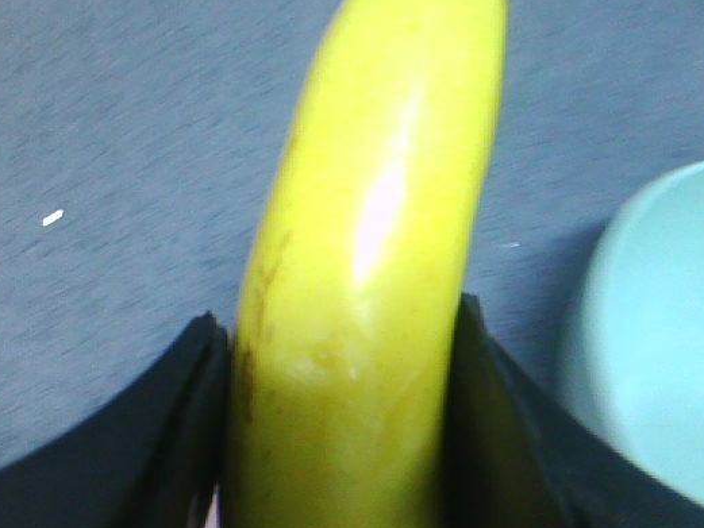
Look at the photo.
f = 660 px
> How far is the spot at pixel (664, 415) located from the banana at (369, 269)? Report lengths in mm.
266 mm
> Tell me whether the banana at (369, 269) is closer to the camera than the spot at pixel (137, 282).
Yes
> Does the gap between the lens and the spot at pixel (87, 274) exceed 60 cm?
No
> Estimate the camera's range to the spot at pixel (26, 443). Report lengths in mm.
276 mm
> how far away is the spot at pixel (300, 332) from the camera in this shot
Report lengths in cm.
10.3 cm
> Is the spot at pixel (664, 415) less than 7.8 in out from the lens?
No
